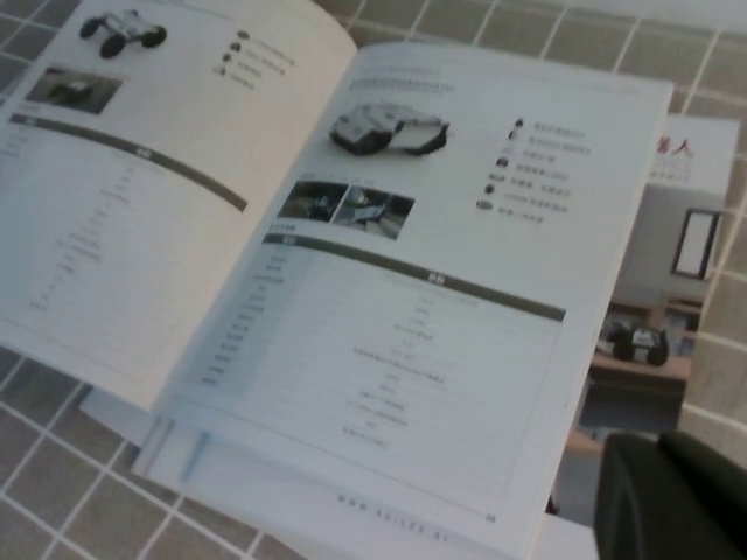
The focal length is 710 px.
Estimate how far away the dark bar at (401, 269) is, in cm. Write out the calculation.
Actual span ≈ 17.4 cm
Endpoints: (268, 234), (563, 313)
Span in the image = √((563 - 268)² + (313 - 234)²) = 305 px
Distance = focal length × actual span / span in the image = 710 × 17.4 / 305 = 40.5 cm
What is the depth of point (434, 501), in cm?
32.2
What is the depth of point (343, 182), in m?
0.421
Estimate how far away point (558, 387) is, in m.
0.337
